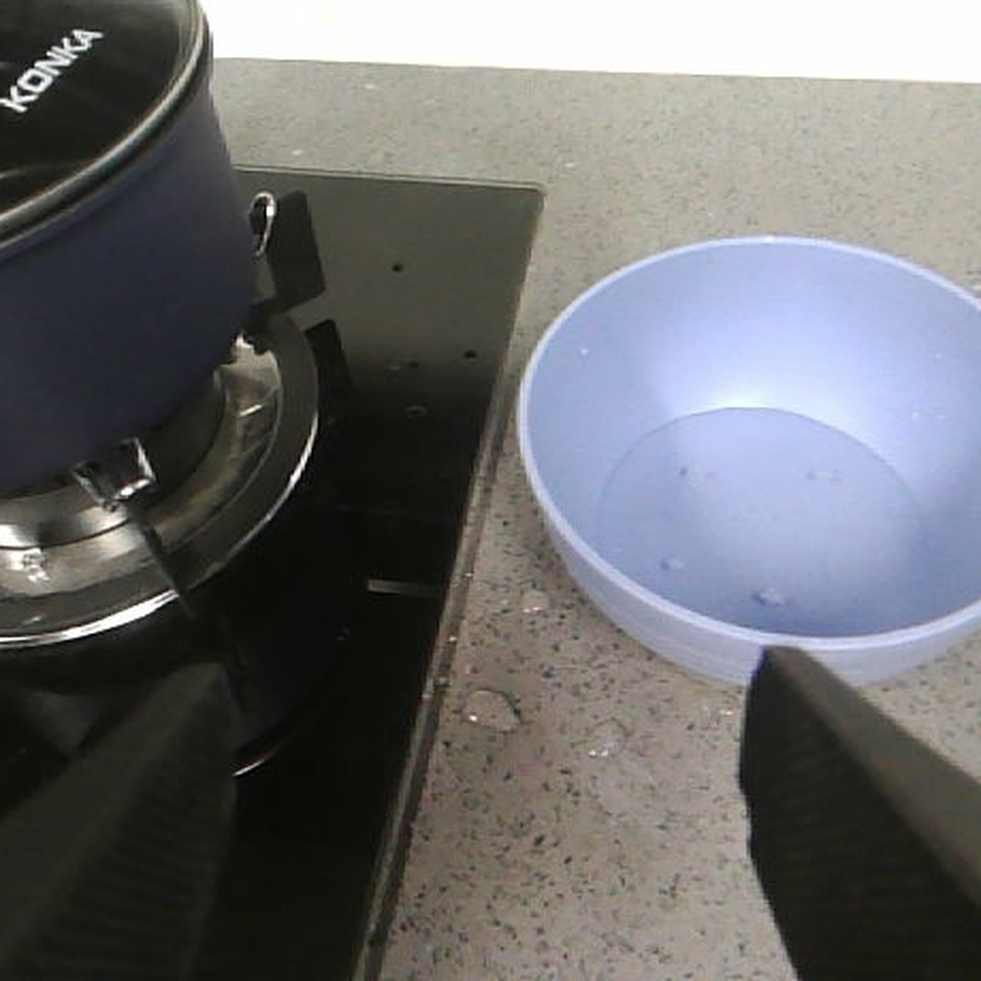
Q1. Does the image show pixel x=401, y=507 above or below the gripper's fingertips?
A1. In the image, pixel x=401, y=507 is above the gripper's fingertips.

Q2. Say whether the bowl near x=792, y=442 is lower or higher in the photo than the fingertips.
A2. The bowl near x=792, y=442 is higher in the photo.

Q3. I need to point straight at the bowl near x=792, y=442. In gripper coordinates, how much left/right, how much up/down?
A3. To line the gripper up with the bowl near x=792, y=442 in its own frame, it should move 10.6 cm to the right and 5.5 cm down.

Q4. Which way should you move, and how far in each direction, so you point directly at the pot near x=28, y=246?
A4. Translate 10.6 cm to the left and 2.9 cm up.

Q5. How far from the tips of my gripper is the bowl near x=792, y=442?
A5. Estimated at 26.9 cm.

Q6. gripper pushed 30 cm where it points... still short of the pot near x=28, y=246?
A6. No.

